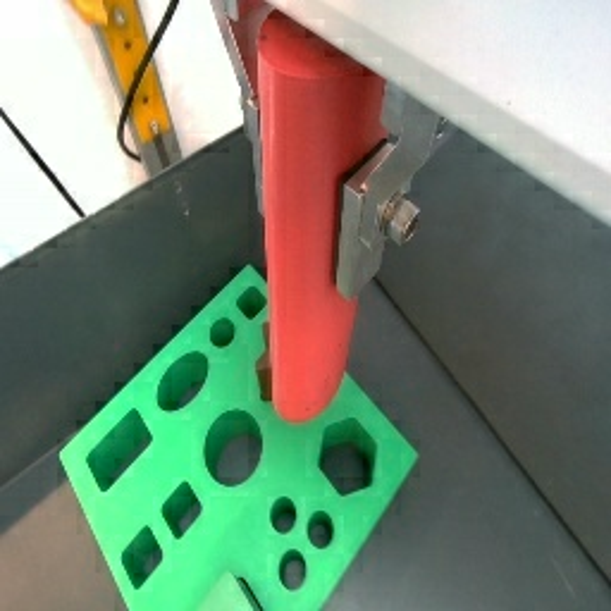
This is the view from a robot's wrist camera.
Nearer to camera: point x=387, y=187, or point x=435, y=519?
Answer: Point x=387, y=187.
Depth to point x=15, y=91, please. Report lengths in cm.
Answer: 34.3 cm.
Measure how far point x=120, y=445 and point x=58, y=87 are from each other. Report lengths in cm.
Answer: 27.1 cm.
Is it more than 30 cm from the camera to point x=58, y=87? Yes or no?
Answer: Yes.
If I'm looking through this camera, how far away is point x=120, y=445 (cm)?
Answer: 36.3 cm.
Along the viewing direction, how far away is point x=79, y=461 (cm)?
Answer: 33.2 cm.
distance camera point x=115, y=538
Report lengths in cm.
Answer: 30.3 cm.
